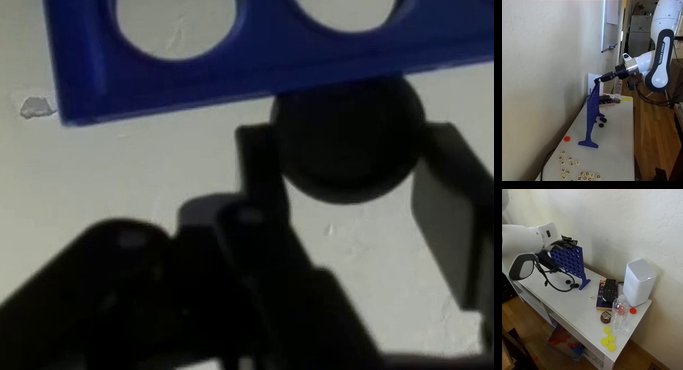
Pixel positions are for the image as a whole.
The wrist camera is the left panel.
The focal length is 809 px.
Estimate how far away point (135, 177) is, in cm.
33.6
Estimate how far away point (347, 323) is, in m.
0.094
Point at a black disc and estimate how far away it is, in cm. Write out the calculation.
Pixel: (347, 146)
Edge pixels: (342, 83), (362, 201)
Apparent span = √((362 − 342)² + (201 − 83)²) = 120 px
True span ≈ 2.4 cm
Depth = focal length × true span ÷ apparent span = 809 × 2.4 ÷ 120 = 16.2 cm
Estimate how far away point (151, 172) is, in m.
0.337
